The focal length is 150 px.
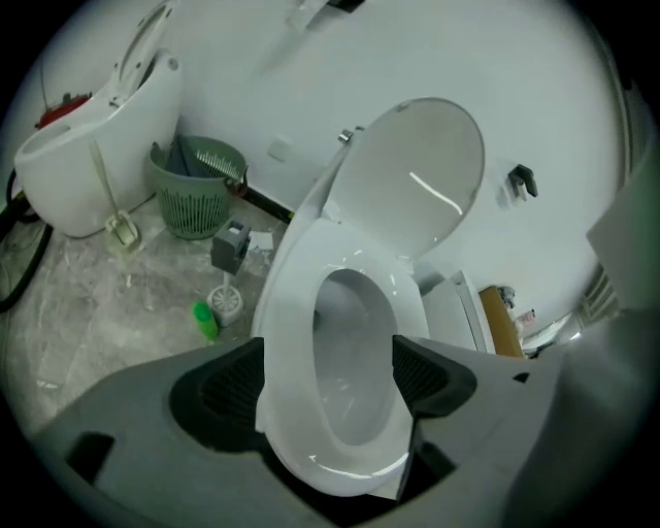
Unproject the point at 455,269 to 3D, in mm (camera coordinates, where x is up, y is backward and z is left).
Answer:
(-48, -937, -899)

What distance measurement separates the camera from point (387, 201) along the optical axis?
351 millimetres

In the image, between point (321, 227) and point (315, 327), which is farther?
point (315, 327)

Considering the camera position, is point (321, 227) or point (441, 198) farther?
point (441, 198)

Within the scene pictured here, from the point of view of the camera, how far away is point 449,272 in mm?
966

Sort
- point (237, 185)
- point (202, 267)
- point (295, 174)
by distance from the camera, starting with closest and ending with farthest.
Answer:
point (237, 185) → point (202, 267) → point (295, 174)

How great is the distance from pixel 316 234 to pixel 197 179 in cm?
38.6

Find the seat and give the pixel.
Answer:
(294, 299)

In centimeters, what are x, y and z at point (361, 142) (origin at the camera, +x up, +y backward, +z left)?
(25.3, -27.7, -6.7)

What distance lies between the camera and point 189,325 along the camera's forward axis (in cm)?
38.2

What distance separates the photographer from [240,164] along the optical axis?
1.637 ft

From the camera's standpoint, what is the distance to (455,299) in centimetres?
73.2

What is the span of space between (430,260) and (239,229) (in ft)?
3.486

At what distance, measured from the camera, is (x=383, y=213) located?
14.52 inches

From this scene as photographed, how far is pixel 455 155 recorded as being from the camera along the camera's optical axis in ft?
0.895

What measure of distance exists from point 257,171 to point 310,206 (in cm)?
54.7

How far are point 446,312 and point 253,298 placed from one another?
99.1cm

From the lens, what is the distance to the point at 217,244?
211mm
